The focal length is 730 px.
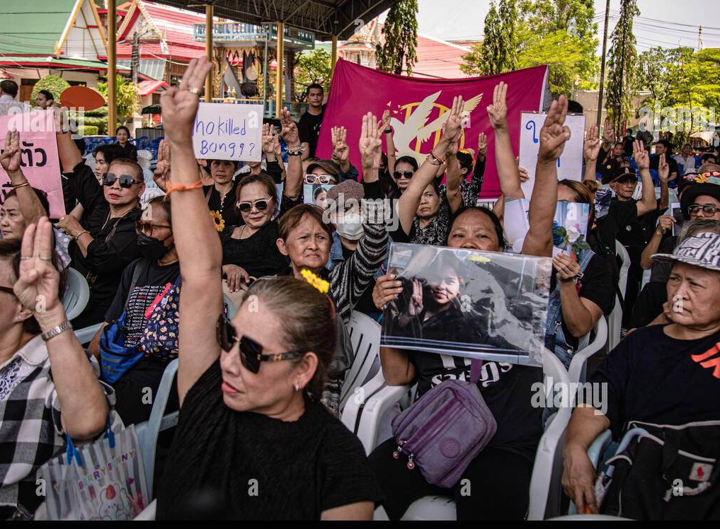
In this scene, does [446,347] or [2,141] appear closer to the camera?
[446,347]

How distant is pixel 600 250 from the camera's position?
5002mm

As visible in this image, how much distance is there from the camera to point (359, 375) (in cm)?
353

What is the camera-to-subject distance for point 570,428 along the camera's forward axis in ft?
8.68

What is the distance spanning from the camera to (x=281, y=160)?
24.2 feet

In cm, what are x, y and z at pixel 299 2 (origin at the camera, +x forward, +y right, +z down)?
(2370, -200, -862)

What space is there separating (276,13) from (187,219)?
23.1 m

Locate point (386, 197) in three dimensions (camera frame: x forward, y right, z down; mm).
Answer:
(3945, 143, -364)

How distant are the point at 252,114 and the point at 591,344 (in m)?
3.51

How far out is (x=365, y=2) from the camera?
24833 mm

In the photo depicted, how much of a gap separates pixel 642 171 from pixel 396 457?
13.2ft

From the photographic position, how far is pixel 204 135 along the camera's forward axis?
19.8ft

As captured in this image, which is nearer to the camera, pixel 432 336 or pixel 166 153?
pixel 432 336

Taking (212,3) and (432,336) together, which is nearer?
(432,336)

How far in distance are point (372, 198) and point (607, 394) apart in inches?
58.7

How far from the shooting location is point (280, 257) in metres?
4.32

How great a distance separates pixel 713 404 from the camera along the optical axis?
2427mm

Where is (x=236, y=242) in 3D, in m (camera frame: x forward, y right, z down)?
(4.39, -0.74, -0.13)

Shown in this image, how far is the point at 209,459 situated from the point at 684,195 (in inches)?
141

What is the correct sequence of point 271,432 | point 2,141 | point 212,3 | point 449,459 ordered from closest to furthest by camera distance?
point 271,432 → point 449,459 → point 2,141 → point 212,3

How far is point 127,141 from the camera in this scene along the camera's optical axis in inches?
404

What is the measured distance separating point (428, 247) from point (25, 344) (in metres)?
1.40

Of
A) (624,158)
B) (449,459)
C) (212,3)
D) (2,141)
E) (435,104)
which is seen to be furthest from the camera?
(212,3)
